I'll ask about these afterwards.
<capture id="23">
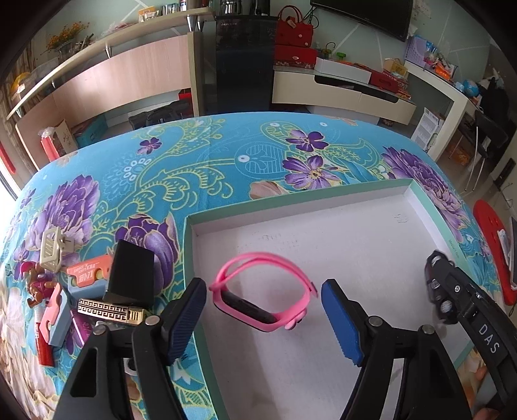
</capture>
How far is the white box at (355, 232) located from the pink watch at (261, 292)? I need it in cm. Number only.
11.6
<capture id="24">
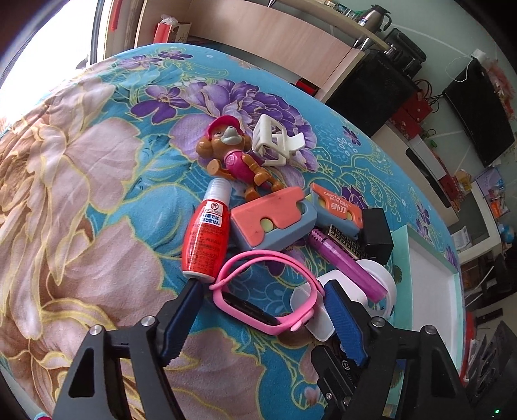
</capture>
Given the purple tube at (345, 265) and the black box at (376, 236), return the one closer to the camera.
purple tube
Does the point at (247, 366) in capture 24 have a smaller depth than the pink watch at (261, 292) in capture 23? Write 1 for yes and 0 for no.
1
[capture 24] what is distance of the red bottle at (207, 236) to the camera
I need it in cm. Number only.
11.8
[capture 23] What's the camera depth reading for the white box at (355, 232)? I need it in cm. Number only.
19.4
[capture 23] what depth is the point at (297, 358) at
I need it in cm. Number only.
12.8
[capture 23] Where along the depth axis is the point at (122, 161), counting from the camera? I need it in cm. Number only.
24.0
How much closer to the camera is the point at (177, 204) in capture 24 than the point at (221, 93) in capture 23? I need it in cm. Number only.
81.9
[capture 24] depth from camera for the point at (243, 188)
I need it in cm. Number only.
16.7
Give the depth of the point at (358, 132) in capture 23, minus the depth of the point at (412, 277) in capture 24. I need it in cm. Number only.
8.7
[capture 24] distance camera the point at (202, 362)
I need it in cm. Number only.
9.7
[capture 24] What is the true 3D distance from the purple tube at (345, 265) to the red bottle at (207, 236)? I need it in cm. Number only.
10.5
